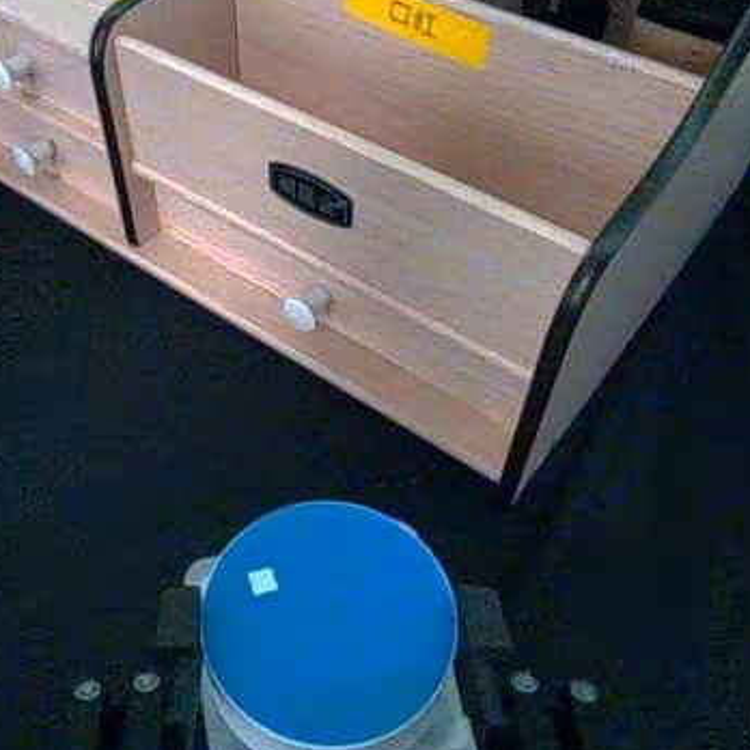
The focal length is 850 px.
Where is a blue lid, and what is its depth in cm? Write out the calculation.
Pixel: (330, 613)
Endpoints: (203, 625), (455, 625)
Apparent span = 455 - 203 = 252 px
Actual span: about 4.4 cm
Distance = focal length * actual span / apparent span = 850 * 4.4 / 252 = 14.8 cm
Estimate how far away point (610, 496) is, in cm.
25.3
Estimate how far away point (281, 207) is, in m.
0.26
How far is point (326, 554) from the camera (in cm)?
15.6
